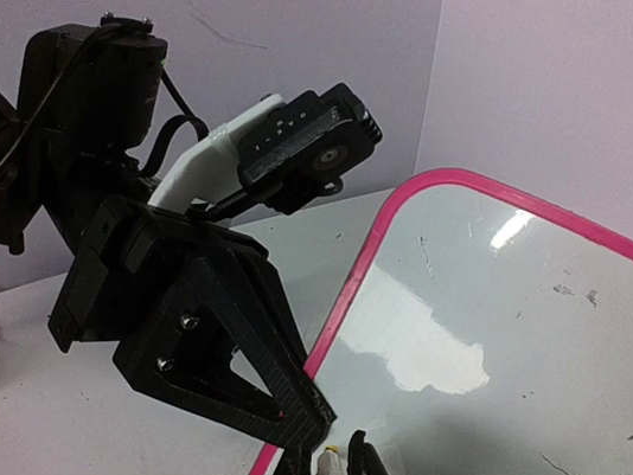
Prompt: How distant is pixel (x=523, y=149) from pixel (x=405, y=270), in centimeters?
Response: Around 53.3 centimeters, point to point.

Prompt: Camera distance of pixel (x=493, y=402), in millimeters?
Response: Looks like 112 millimeters.

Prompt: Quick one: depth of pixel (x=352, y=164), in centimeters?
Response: The depth is 16.7 centimeters.

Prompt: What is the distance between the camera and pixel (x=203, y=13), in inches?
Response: Approximately 17.6 inches.

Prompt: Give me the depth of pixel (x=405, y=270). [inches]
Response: Its depth is about 5.3 inches.

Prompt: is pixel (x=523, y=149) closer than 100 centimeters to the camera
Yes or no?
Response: yes

